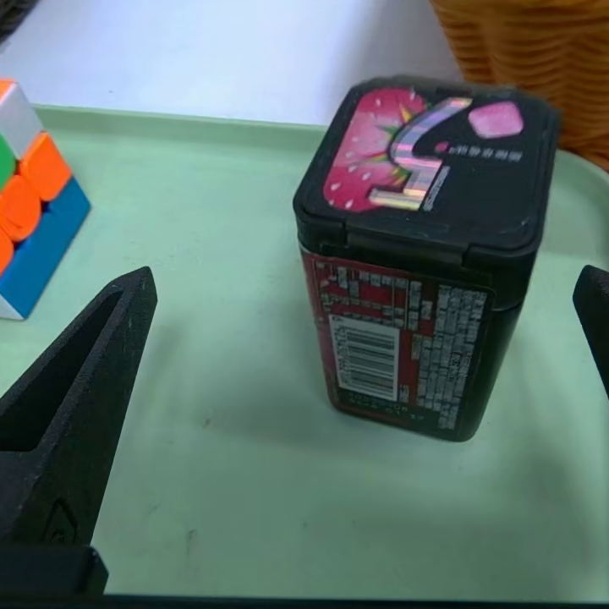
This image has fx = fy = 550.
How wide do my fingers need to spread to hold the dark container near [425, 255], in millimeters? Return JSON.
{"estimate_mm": 43}
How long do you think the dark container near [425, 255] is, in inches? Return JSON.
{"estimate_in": 3.5}
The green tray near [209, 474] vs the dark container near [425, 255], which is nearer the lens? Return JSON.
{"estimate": "dark container"}
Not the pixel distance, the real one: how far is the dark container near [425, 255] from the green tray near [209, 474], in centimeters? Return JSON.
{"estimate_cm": 9.6}
